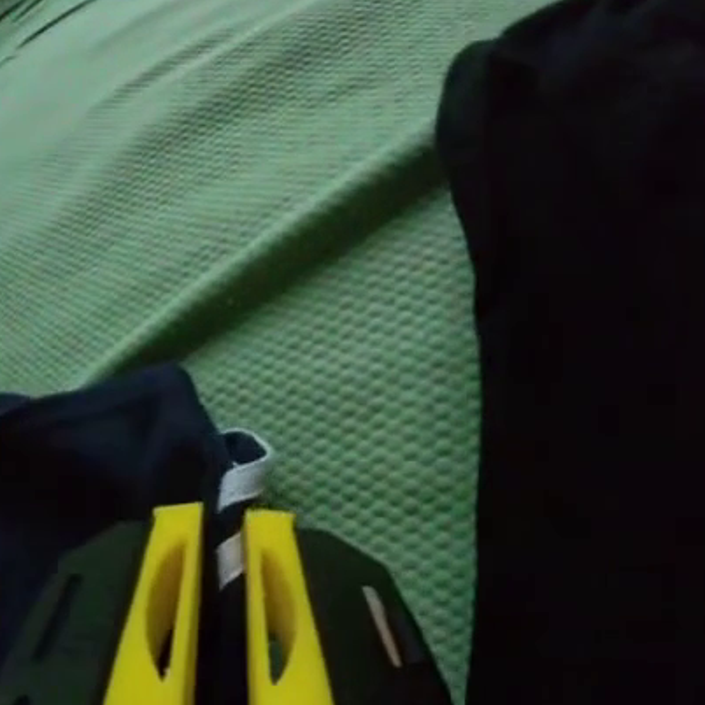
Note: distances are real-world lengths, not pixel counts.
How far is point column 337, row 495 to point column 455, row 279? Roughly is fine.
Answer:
About 4 inches.
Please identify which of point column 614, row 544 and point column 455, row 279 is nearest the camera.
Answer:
Point column 614, row 544.
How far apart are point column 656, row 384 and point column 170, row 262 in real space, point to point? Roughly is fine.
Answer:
About 10 inches.
